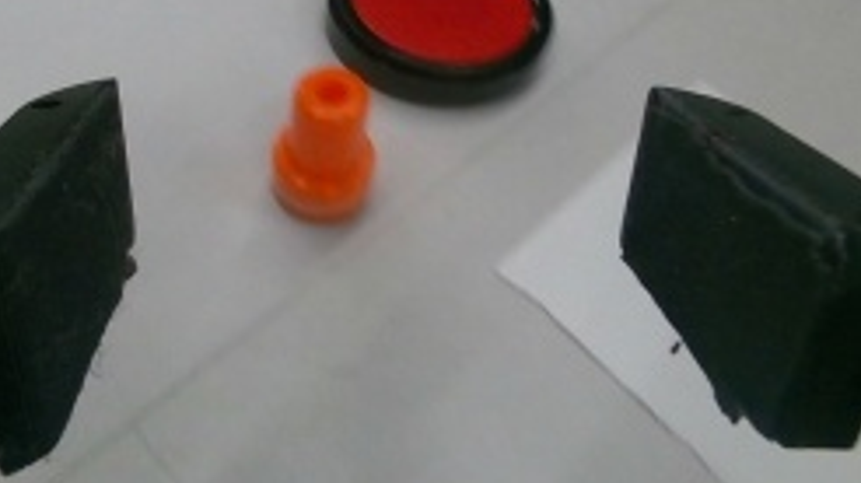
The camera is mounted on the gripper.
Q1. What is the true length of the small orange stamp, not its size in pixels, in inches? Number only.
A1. 1.5

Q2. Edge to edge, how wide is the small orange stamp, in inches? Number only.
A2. 1.0

